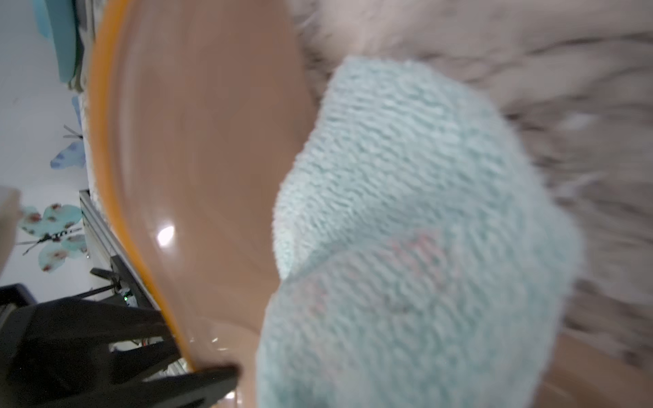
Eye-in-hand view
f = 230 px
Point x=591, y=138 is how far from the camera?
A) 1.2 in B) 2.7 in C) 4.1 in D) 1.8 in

B) 2.7 in

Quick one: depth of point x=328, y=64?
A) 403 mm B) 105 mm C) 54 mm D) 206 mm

B) 105 mm

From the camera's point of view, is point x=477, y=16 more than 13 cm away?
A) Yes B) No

B) No

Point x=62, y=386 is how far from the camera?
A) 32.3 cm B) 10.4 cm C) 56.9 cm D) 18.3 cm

B) 10.4 cm

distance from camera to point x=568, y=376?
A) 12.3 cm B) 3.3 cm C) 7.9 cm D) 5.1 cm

C) 7.9 cm

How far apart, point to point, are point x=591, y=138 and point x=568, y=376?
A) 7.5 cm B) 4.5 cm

A) 7.5 cm

